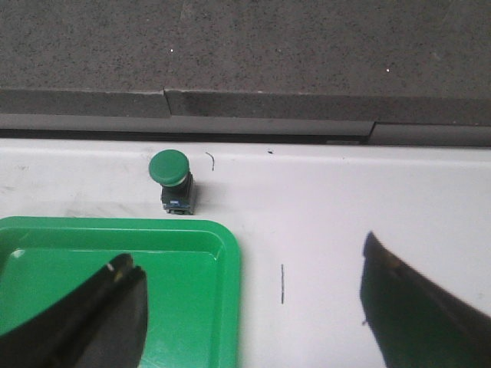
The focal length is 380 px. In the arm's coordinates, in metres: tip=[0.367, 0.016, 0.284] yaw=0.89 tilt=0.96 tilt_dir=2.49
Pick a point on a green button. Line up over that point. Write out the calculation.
Green button: pixel (169, 165)
Spot straight below the gripper: below the image
Error right in the image ≈ -0.082 m
Error up in the image ≈ 0.169 m
Image right, in the arm's axes = (cos(yaw), sin(yaw)) = (cos(0.89), sin(0.89)) = (0.629, 0.777)
Image up, in the arm's axes = (-sin(yaw), cos(yaw)) = (-0.777, 0.629)
Move = error right × image right + error up × image up = -0.082 × (0.629, 0.777) + 0.169 × (-0.777, 0.629) = (-0.183, 0.043) m
Target = tip + move = (0.367, 0.016) + (-0.183, 0.043) = (0.184, 0.059) m
Distance to move = √((-0.183)² + 0.043²) = 0.188 m
Lined up to begin with (within 0.02 m)? 0.188 ≥ 0.02, so no
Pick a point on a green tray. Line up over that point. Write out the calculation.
Green tray: pixel (189, 257)
Spot straight below the gripper: below the image
Error right in the image ≈ -0.073 m
Error up in the image ≈ 0.109 m
Image right, in the arm's axes = (cos(yaw), sin(yaw)) = (cos(0.89), sin(0.89)) = (0.629, 0.777)
Image up, in the arm's axes = (-sin(yaw), cos(yaw)) = (-0.777, 0.629)
Move = error right × image right + error up × image up = -0.073 × (0.629, 0.777) + 0.109 × (-0.777, 0.629) = (-0.131, 0.012) m
Target = tip + move = (0.367, 0.016) + (-0.131, 0.012) = (0.236, 0.028) m
Distance to move = √((-0.131)² + 0.012²) = 0.132 m
Lined up to begin with (within 0.02 m)? 0.132 ≥ 0.02, so no
